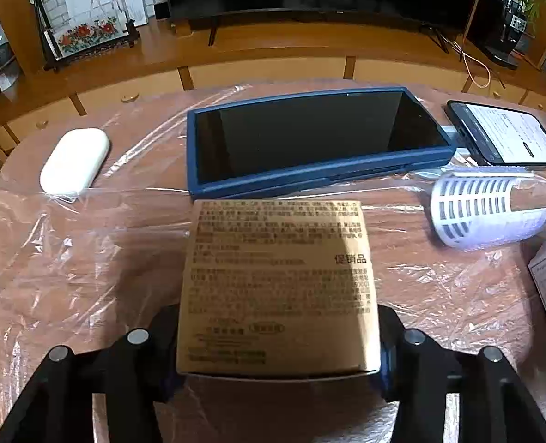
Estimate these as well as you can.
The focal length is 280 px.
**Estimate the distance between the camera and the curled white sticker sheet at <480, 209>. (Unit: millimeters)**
110

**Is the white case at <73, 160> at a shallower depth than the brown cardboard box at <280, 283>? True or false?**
False.

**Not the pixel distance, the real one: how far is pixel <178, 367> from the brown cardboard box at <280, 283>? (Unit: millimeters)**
39

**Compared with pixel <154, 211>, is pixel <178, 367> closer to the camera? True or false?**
True.

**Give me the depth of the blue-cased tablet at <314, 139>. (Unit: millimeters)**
147

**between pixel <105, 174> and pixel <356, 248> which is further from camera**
pixel <105, 174>

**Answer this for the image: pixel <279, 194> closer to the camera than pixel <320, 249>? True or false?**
False.

